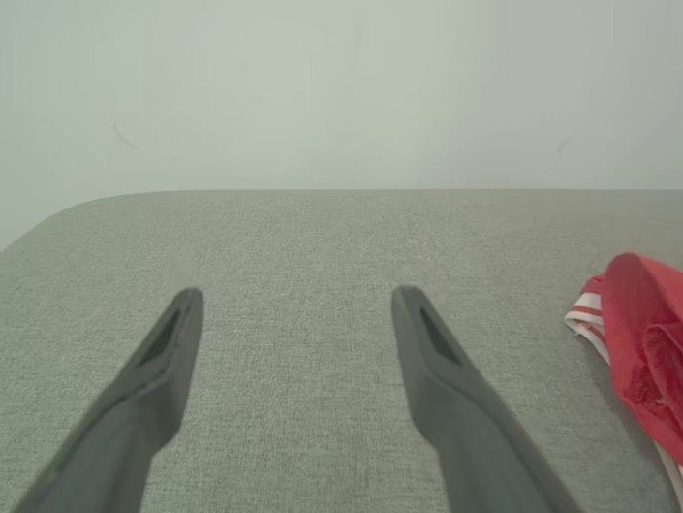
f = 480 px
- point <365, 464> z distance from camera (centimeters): 21.1
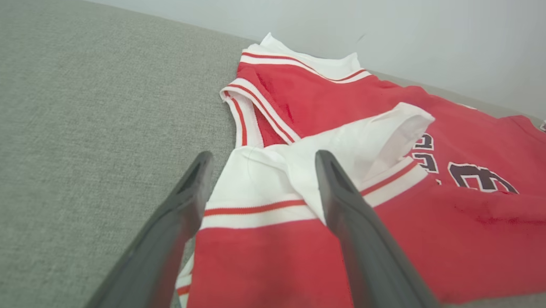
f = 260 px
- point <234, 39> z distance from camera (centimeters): 33.0
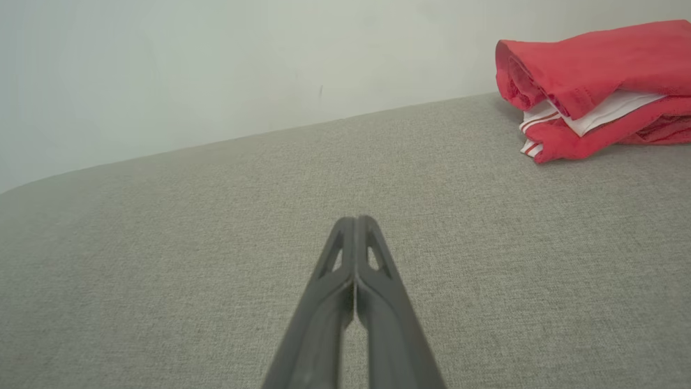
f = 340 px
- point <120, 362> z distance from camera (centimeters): 18.8
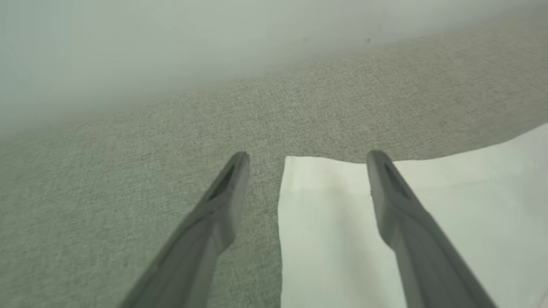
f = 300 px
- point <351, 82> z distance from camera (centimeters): 20.7
